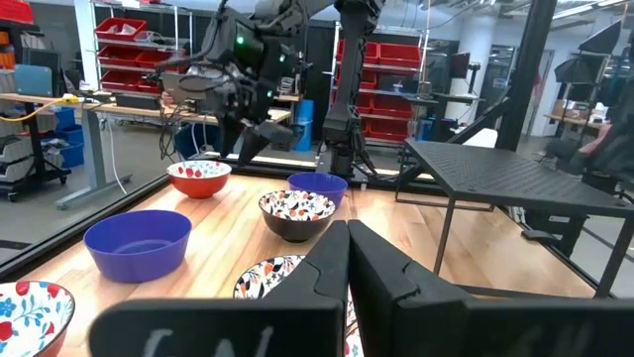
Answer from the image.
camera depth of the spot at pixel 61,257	40 cm
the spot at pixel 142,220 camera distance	44 cm
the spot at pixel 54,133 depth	282 cm
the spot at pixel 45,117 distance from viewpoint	260 cm
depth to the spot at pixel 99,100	215 cm
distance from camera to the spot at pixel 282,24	47 cm
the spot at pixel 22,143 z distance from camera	247 cm
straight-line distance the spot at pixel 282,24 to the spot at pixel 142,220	35 cm
